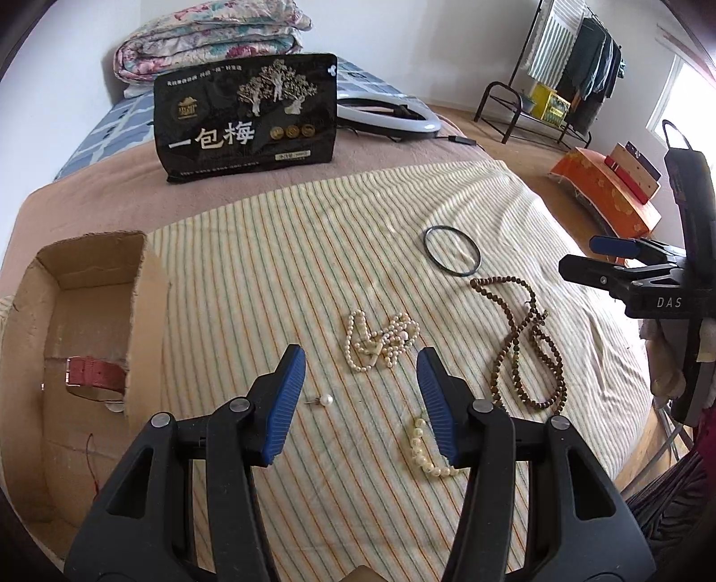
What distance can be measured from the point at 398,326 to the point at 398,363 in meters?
0.031

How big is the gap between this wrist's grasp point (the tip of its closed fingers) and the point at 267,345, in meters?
0.095

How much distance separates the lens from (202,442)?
0.062m

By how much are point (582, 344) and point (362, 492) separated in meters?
0.291

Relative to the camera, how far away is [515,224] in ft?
1.138

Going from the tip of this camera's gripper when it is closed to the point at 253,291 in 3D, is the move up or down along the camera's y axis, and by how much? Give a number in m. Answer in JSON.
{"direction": "up", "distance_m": 0.028}

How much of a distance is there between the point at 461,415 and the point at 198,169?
0.366 m

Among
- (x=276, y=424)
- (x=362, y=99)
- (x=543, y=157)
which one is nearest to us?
(x=276, y=424)

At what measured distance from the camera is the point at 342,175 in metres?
0.341

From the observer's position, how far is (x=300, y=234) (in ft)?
0.865

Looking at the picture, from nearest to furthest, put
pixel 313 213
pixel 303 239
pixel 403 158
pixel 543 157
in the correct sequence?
1. pixel 303 239
2. pixel 313 213
3. pixel 403 158
4. pixel 543 157

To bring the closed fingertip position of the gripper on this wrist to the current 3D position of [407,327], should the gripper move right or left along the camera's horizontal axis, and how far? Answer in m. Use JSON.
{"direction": "right", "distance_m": 0.040}

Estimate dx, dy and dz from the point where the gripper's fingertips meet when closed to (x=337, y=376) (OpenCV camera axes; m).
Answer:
(-0.016, 0.032, 0.062)

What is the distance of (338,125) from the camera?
41.6cm

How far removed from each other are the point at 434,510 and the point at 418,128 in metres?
0.509

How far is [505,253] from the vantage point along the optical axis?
0.305 m

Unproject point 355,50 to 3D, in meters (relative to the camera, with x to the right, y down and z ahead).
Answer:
(-0.021, -1.328, 1.164)

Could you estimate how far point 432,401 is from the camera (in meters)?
0.090

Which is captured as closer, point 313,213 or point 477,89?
point 313,213

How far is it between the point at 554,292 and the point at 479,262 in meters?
0.119

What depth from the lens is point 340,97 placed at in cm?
50.1

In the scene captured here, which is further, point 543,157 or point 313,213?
point 543,157

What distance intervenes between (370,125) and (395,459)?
1.458 ft

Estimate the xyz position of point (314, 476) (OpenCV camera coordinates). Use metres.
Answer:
(-0.030, 0.127, 0.148)

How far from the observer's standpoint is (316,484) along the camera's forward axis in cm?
14.5

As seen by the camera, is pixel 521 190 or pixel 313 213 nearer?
pixel 313 213

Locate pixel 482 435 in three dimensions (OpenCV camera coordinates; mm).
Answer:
(34, 42, 63)
